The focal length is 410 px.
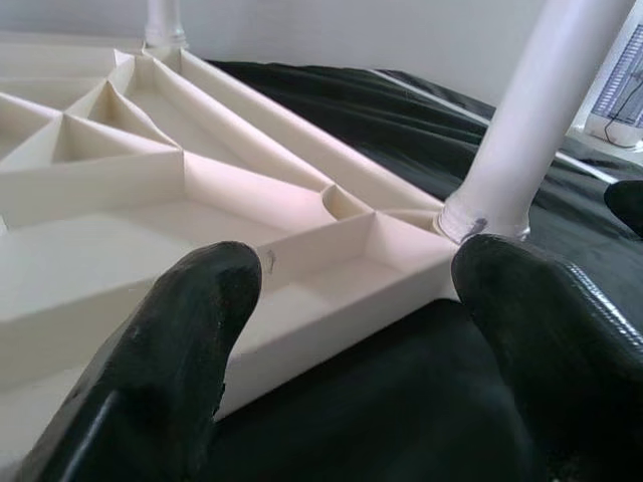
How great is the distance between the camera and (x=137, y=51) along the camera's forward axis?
465 mm

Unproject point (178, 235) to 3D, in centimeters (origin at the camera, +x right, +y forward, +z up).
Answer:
(-8.4, 23.3, 0.1)

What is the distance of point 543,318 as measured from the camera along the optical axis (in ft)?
0.228

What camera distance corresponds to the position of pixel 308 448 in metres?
0.149

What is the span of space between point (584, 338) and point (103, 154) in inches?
11.25

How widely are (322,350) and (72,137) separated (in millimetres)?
221

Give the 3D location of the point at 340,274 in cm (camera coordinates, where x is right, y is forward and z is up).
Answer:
(0.8, 22.9, -2.1)

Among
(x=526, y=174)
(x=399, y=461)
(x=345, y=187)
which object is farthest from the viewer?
(x=345, y=187)

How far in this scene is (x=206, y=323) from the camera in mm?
71

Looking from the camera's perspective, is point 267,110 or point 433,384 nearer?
point 433,384

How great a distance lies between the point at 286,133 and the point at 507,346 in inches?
11.29

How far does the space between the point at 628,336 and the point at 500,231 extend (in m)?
0.169

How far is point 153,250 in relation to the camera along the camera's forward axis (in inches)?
8.63

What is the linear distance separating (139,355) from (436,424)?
0.142 metres

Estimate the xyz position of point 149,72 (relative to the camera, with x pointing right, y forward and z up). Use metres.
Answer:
(-0.185, 0.427, 0.172)

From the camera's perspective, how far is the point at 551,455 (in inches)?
2.66

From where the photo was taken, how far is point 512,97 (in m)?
0.203

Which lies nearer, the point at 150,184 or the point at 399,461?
the point at 399,461

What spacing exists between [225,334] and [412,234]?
16.7cm

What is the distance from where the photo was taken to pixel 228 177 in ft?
0.831

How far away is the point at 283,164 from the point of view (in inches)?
11.42

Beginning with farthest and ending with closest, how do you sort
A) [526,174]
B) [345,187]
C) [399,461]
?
[345,187] → [526,174] → [399,461]
